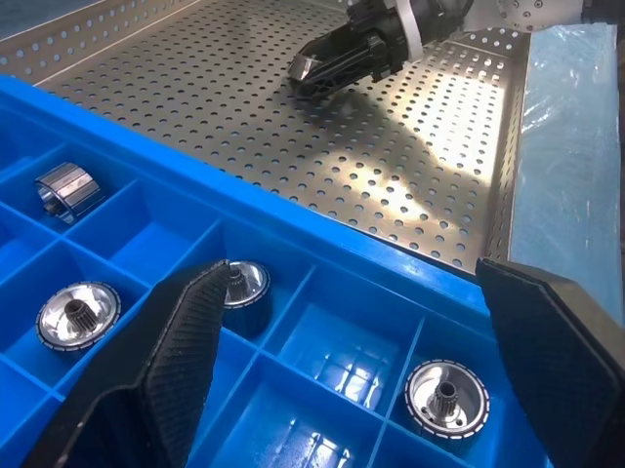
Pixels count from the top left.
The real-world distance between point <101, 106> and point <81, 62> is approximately 74 mm.
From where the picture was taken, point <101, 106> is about 322 mm away.
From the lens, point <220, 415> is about 142 mm away.
